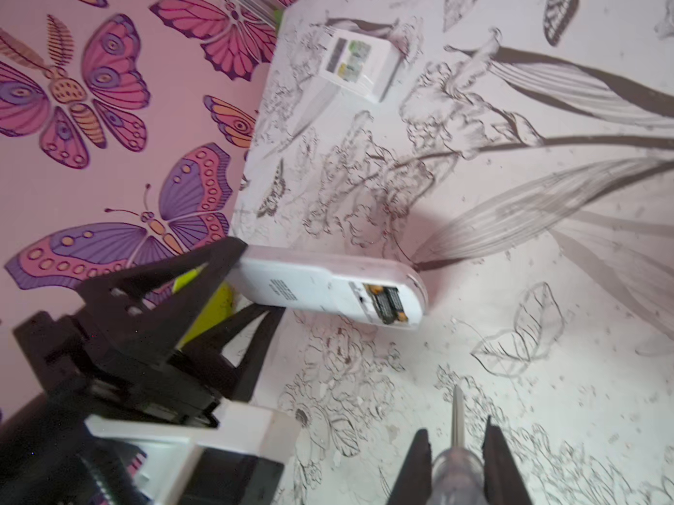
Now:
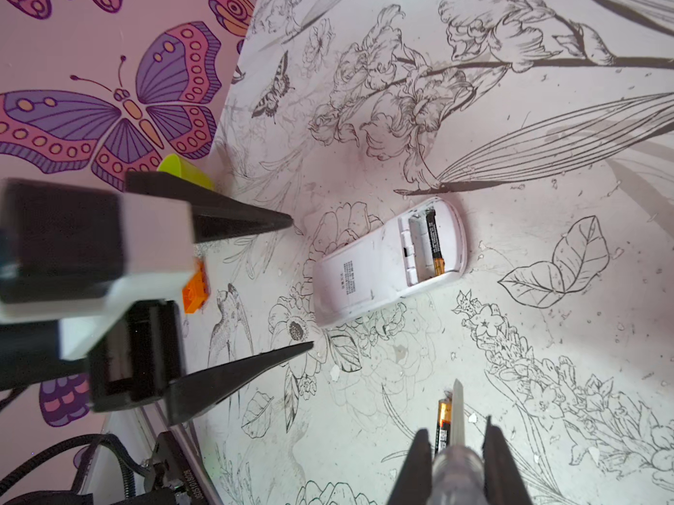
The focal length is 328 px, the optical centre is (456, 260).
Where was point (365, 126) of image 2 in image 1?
[348, 217]
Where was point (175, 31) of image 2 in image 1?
[191, 154]
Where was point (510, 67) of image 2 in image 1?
[460, 155]
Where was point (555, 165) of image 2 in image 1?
[507, 239]
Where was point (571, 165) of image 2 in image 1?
[520, 237]
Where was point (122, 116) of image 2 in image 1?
[148, 235]
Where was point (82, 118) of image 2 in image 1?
[114, 242]
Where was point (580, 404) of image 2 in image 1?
[557, 473]
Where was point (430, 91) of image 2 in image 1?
[398, 181]
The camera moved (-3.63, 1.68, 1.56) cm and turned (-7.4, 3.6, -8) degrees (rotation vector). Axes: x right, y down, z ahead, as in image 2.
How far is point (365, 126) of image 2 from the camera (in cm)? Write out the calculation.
Match in image 1: (348, 217)
Lens distortion: small, but non-square pixels can throw off triangulation
Depth by eye: about 29.9 cm
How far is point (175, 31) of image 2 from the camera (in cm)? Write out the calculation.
Match in image 1: (191, 154)
Lens distortion: small, but non-square pixels can throw off triangulation
Depth by eye: about 46.6 cm
